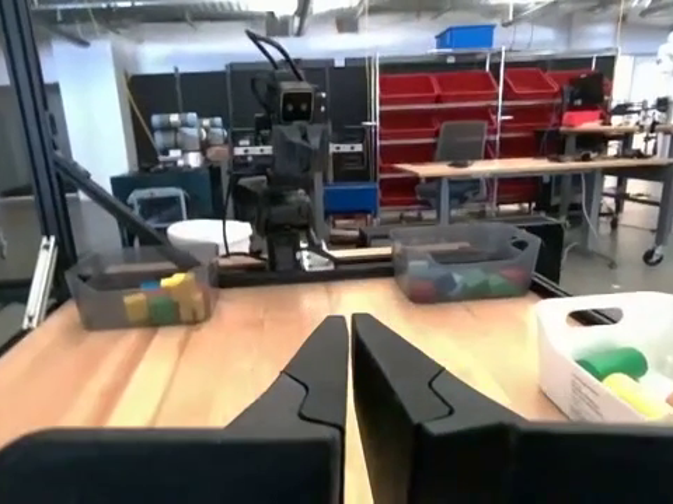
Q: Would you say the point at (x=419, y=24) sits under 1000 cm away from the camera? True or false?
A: True
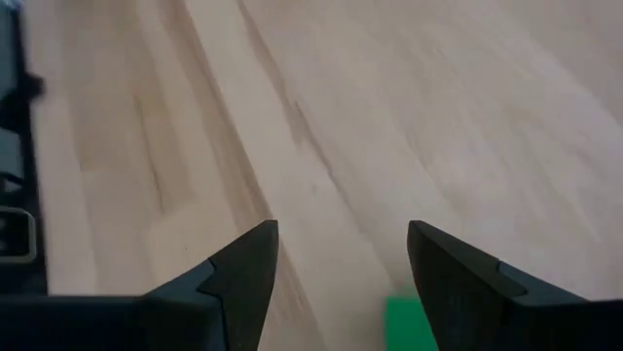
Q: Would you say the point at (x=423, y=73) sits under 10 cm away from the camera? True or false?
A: False
